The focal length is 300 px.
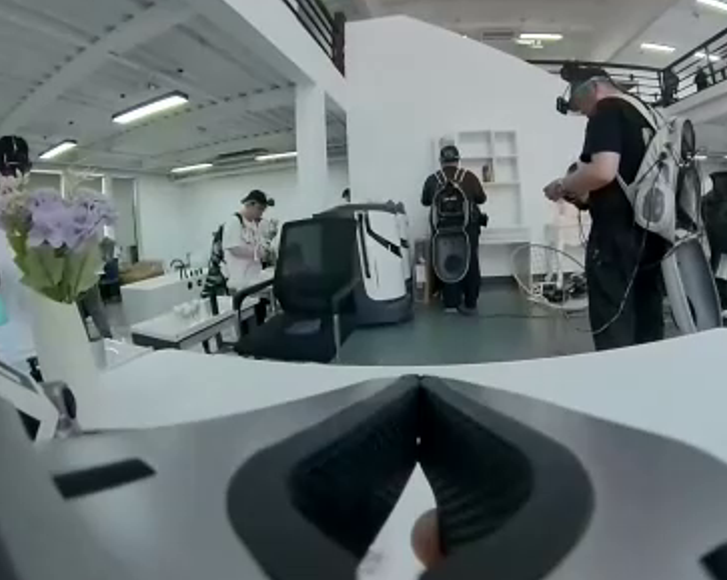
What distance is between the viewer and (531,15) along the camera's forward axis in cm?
510.5

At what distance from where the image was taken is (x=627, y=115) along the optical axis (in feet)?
2.557

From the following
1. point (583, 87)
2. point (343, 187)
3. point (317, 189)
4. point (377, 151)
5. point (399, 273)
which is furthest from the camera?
point (343, 187)

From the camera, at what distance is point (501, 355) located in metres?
2.206

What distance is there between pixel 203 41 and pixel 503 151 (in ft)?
11.693

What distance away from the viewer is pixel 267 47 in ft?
6.618

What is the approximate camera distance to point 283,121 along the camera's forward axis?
467.3cm

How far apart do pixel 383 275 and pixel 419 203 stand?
1.545m

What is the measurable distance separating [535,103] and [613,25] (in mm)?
6054

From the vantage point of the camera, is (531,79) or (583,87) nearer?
(583,87)

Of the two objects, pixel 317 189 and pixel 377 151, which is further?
pixel 377 151

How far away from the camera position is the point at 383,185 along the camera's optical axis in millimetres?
3891

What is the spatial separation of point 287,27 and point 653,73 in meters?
7.698

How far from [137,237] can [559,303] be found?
8.401m

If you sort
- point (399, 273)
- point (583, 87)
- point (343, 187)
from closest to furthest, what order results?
point (583, 87) < point (399, 273) < point (343, 187)

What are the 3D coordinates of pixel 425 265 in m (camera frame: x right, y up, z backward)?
(0.699, 0.275, -3.381)

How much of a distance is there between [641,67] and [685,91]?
125.6cm

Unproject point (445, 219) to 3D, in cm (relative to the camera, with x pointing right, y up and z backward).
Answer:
(83.6, 72.0, -295.8)

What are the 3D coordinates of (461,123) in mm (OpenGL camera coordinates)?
(1215, 2121, -3319)

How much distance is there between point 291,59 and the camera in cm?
228.9

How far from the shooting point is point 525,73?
2895 millimetres

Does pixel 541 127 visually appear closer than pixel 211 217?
Yes

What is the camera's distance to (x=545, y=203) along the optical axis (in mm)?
3261
